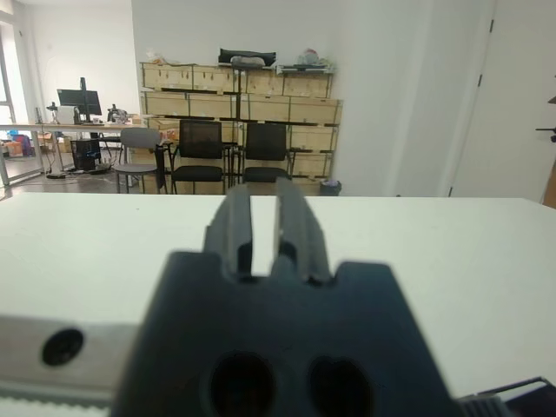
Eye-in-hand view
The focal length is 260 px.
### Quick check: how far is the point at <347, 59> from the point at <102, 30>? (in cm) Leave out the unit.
363

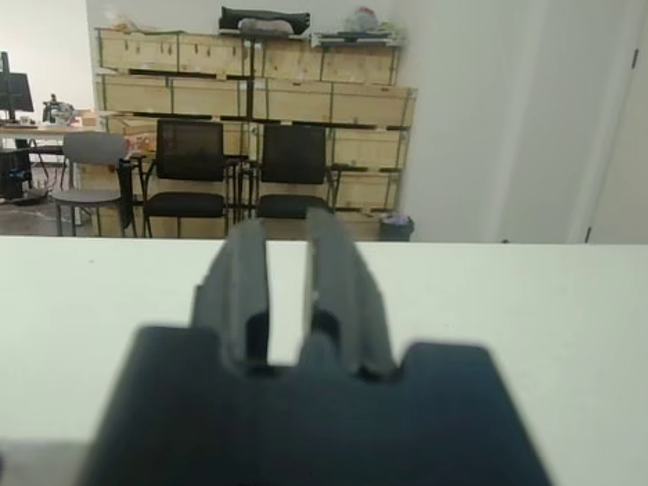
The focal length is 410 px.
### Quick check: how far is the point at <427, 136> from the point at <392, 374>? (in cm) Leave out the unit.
299

